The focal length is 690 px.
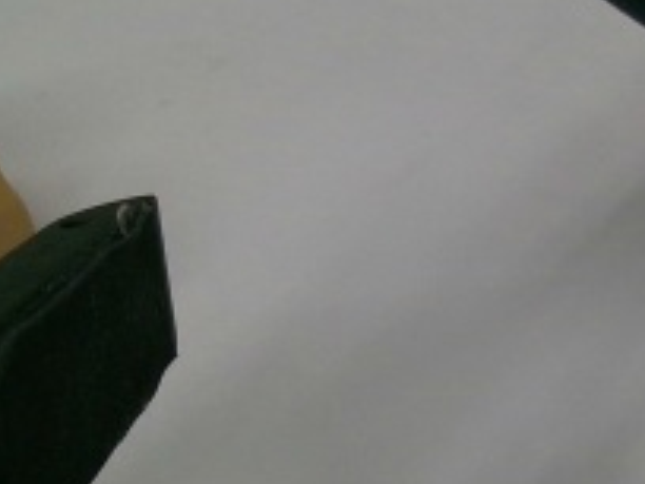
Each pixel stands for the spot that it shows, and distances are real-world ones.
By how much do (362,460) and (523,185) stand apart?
0.333 feet

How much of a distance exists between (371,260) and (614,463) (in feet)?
0.292

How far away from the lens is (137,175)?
9.62 inches

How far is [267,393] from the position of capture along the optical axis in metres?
0.188

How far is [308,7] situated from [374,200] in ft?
0.369

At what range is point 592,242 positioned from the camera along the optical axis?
200 millimetres

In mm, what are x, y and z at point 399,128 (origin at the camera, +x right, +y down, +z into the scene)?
(28, -40, 241)

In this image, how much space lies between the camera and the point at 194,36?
289 mm

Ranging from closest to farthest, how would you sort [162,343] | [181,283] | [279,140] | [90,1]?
[162,343] → [181,283] → [279,140] → [90,1]

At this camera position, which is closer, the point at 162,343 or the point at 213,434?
the point at 162,343

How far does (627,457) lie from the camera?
0.524 feet

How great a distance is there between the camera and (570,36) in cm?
26.0

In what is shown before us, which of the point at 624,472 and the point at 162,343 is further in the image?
the point at 624,472

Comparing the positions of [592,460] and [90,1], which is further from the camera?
[90,1]

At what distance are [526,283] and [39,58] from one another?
0.695ft

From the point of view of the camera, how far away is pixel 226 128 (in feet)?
0.830

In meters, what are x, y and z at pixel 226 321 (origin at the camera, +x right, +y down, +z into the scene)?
(-0.026, 0.022, 0.204)

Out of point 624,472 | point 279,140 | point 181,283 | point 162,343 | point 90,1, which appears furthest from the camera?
point 90,1

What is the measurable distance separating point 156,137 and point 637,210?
166 millimetres

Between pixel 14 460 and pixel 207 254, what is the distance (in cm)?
15.2

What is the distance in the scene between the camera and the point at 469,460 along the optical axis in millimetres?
167

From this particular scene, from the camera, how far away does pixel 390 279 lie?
0.203 meters

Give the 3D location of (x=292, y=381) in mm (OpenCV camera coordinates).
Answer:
(-7, 37, 188)
